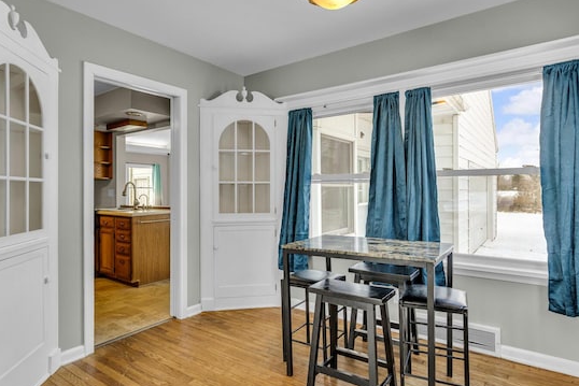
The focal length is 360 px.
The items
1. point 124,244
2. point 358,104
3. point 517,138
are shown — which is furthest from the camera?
point 124,244

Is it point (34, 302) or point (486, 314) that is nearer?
point (34, 302)

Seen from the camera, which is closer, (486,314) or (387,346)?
(387,346)

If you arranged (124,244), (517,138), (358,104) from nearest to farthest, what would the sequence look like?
(517,138), (358,104), (124,244)

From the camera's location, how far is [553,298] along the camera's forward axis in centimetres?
244

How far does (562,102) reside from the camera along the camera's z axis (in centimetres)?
242

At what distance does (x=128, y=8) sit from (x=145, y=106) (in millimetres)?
2271

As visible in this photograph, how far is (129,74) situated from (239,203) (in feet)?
5.38

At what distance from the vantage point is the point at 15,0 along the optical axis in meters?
2.39

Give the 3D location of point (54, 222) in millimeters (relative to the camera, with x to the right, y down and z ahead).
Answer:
(-1668, 206, 2517)

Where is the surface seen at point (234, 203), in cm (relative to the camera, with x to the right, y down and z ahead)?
(-60, 12, 388)

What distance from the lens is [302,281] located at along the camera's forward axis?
8.79 ft

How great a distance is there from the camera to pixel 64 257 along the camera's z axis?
8.77ft

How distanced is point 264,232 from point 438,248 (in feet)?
6.57

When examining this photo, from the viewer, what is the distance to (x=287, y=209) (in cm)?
380

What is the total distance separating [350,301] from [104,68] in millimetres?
2653

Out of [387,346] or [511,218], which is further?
[511,218]

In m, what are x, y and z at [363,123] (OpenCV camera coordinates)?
(0.74, -0.70, 3.58)

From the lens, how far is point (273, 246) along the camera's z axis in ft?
12.9

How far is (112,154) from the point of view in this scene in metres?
6.23

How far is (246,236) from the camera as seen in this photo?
3.87 meters

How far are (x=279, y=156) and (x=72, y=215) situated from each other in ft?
6.72

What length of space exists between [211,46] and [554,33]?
2.81 metres
